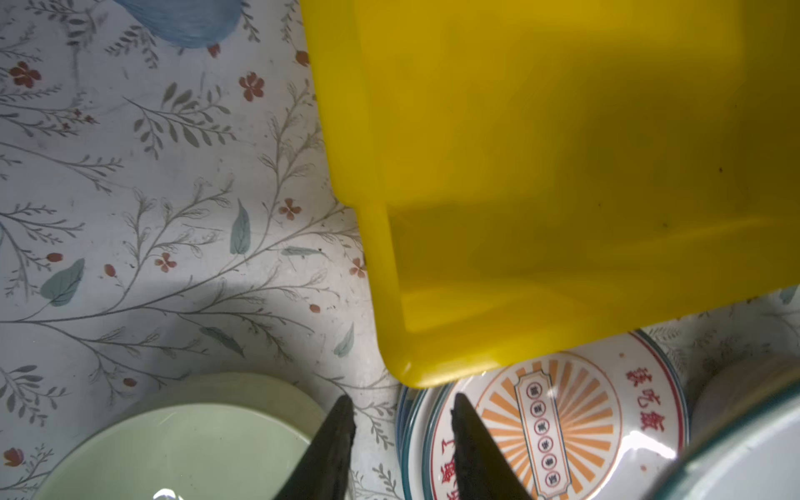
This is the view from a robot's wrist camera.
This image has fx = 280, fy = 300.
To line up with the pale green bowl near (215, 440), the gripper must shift left.
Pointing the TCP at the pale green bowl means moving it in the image down.
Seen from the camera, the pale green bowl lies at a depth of 200 mm.
